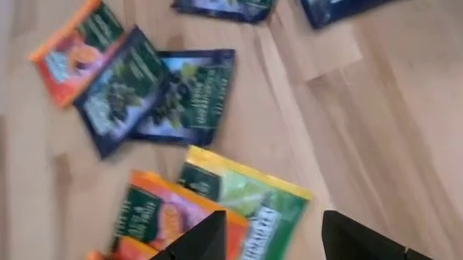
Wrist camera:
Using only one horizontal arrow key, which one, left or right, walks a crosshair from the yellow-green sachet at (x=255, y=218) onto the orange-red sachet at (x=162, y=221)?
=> left
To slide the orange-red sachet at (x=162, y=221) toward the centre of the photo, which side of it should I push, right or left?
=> left
